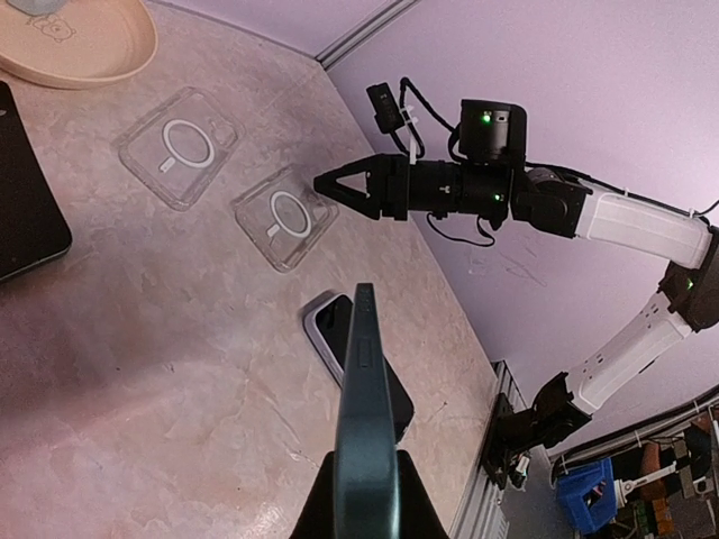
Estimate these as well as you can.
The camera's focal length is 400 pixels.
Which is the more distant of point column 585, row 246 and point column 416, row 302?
point column 585, row 246

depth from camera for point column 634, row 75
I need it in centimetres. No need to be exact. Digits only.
54

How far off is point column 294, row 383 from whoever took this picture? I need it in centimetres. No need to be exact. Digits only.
30

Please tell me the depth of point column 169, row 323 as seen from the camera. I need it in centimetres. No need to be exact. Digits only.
24

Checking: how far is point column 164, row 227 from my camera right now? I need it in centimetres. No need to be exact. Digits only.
26

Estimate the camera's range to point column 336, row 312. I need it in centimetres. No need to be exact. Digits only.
37

